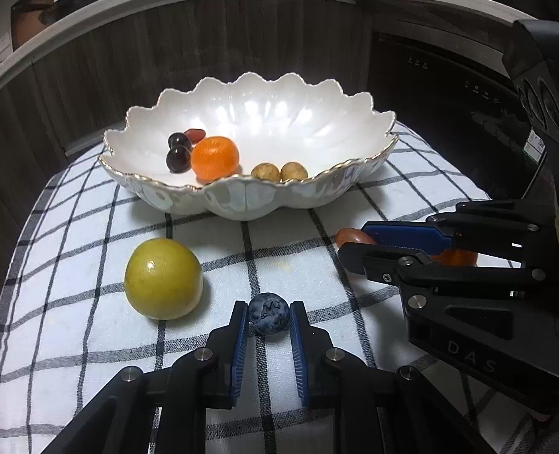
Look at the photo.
Prompt: Guess how far the checked cloth near (x=72, y=222) is from the lens.
a: 31.3 cm
b: 19.3 cm
Response: b: 19.3 cm

Prompt: Guess how far the mandarin near (x=216, y=156) is from the lens.
a: 20.0 cm
b: 30.9 cm
Response: a: 20.0 cm

Prompt: Guess how far the yellow-green fruit near (x=164, y=278) is from the lens.
a: 11.2 cm
b: 7.3 cm
c: 4.8 cm
Response: a: 11.2 cm

Prompt: Guess how far the blueberry near (x=269, y=313) is from the lens.
a: 12.2 cm
b: 19.6 cm
Response: a: 12.2 cm

